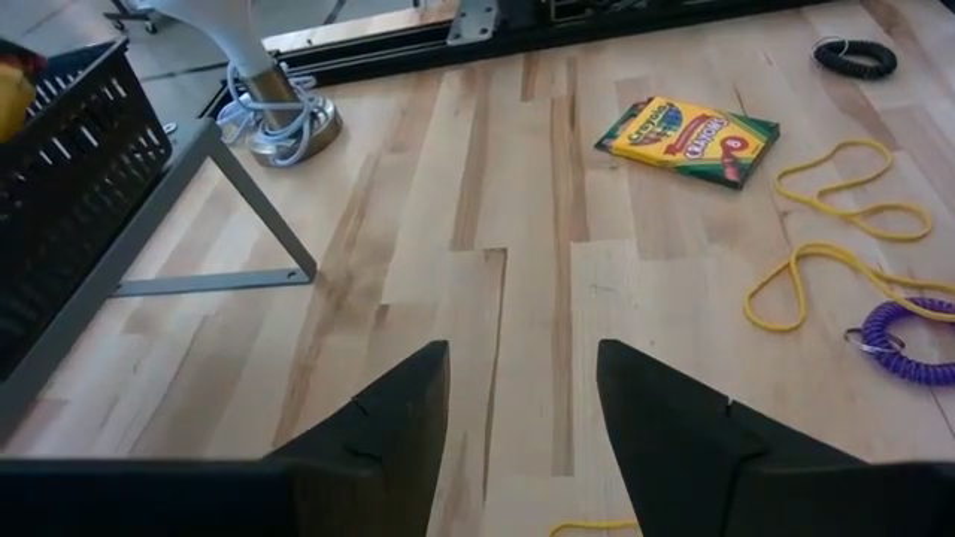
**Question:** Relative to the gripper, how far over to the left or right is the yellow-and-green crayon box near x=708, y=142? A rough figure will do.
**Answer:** right by 6 in

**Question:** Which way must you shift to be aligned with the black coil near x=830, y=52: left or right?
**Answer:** right

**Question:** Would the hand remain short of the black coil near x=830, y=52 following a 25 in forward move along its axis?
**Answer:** nope

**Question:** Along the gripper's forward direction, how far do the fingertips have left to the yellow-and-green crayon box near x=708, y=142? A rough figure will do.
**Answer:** about 11 in

